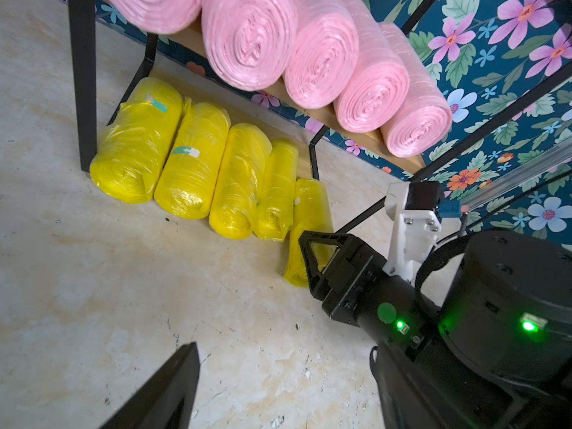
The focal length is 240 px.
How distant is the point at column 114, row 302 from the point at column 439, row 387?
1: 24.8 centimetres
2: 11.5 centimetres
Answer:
1
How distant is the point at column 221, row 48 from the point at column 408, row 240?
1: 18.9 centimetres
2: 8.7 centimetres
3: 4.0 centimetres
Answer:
1
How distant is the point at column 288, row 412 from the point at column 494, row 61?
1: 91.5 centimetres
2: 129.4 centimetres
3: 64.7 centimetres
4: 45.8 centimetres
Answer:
3
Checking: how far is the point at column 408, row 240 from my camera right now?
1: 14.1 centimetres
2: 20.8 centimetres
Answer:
2
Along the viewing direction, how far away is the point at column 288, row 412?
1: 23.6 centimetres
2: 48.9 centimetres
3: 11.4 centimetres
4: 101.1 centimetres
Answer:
1
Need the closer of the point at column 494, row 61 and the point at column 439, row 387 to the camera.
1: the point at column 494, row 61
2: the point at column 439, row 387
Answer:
2
